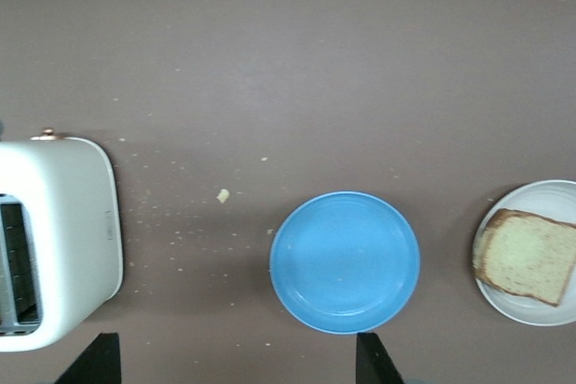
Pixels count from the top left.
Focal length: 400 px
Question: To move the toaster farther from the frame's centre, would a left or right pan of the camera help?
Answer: Right.

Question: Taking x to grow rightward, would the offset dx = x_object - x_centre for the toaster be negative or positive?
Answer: Negative.

